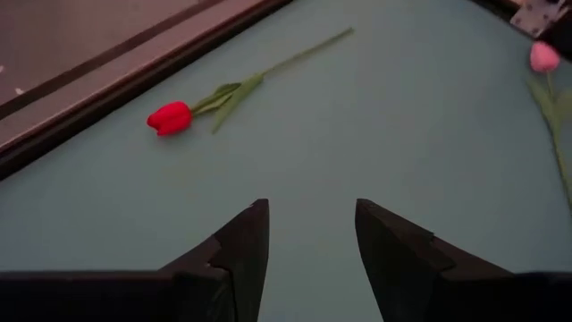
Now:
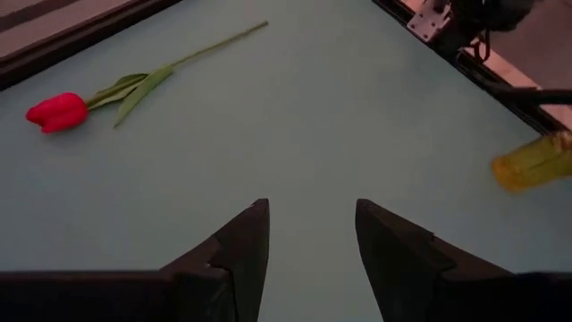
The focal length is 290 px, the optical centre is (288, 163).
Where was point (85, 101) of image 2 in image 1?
[190, 108]
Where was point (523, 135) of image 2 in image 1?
out of view
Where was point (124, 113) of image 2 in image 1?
[221, 119]
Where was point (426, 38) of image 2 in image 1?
[536, 32]
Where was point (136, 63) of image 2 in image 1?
[231, 74]
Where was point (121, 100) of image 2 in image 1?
[218, 108]
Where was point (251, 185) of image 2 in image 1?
[335, 191]
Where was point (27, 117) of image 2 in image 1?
[147, 123]
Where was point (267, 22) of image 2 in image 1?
[352, 29]
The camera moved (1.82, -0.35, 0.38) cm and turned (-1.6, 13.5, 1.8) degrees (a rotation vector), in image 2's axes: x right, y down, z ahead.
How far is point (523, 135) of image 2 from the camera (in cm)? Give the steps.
In image 1: out of view, so can't triangulate
Depth by eye ~ 52.8 cm
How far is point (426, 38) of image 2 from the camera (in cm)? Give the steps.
In image 1: (536, 32)
Lens distortion: small
Corrected for the turn = (536, 32) rotated by (1.6, -13.5, -1.8) degrees = (435, 36)
Disparity in x = 435 - 426 = 9 px, too small to triangulate
Depth by eye ~ 54.5 cm
